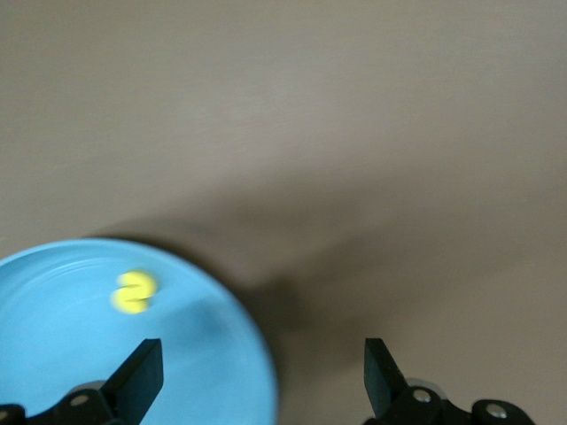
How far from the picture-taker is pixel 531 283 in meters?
0.22

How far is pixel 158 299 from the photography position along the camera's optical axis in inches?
8.12

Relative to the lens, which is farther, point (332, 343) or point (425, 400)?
point (332, 343)

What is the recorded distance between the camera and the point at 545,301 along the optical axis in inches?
8.89

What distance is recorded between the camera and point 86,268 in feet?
0.65

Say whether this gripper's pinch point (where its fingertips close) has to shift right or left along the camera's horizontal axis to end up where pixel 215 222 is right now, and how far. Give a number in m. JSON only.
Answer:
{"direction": "left", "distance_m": 0.032}

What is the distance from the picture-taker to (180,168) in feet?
0.66

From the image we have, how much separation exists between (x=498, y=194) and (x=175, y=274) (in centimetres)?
20.3

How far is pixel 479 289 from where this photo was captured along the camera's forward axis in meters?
0.22

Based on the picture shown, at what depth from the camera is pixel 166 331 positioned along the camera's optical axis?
210 mm

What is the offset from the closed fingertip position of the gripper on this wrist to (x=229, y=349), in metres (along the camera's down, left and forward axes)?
(0.019, 0.025, 0.045)

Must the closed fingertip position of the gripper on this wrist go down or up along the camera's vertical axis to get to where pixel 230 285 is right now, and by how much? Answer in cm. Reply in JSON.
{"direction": "up", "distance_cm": 1.9}

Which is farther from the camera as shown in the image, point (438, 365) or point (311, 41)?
point (438, 365)

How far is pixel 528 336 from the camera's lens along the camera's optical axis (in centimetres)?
22.9

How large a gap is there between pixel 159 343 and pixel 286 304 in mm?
89

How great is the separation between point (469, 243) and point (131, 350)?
223 mm

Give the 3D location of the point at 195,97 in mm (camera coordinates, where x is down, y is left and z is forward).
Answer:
(-68, 52, 196)

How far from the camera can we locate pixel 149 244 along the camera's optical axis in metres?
0.21

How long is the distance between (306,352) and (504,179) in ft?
0.55

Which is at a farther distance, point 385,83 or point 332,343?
point 332,343

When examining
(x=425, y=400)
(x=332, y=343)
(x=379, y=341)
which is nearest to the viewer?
(x=425, y=400)

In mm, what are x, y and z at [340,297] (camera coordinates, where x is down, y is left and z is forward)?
(52, -35, 218)

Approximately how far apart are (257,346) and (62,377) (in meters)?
0.13

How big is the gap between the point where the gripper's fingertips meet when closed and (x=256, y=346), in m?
0.03

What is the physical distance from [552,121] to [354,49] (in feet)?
0.43

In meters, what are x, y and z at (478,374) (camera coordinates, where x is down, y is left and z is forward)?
(0.107, -0.131, 0.231)

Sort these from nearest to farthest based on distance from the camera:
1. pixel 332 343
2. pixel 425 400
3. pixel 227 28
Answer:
pixel 425 400, pixel 227 28, pixel 332 343
